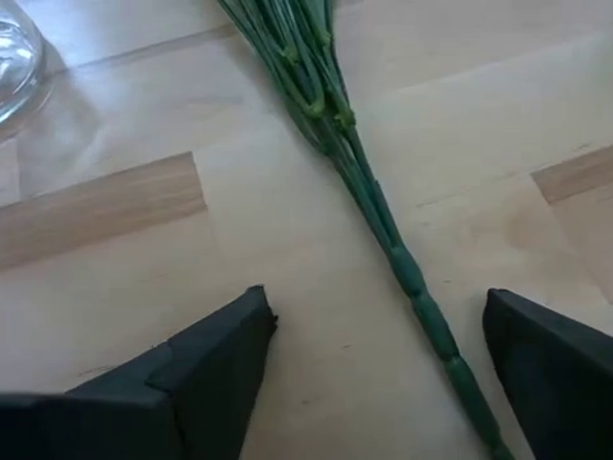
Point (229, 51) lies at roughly 14.5 centimetres from the camera.
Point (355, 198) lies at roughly 11.8 centimetres from the camera.
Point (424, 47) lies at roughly 14.1 centimetres from the camera.
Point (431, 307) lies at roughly 10.4 centimetres from the camera.
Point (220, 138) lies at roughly 13.1 centimetres from the camera.
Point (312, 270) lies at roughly 11.3 centimetres from the camera.
